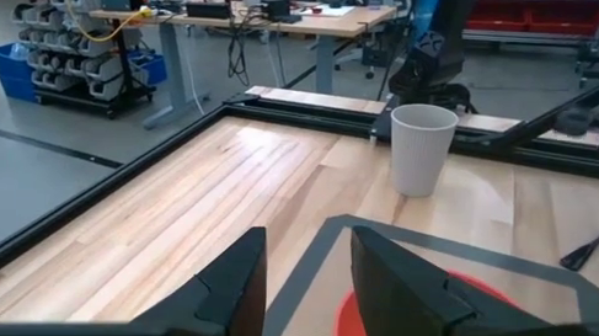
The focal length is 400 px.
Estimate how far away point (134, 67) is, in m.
3.299
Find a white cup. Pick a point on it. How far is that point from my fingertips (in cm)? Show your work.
Where the fingertips would meet: at (312, 248), depth ~ 11.0 cm
White cup: at (421, 148), depth ~ 50.5 cm
Ahead = object depth - fingertip depth = 50.5 - 11.0 = 39.5 cm
Right of the fingertips ~ 17.6 cm
Down from the fingertips ~ -5.8 cm
Straight-line distance = sqrt(ahead**2 + right**2 + down**2) = sqrt(39.5**2 + 17.6**2 + (-5.8)**2) = 43.6 cm
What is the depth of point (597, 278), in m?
0.414
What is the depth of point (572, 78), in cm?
350.3
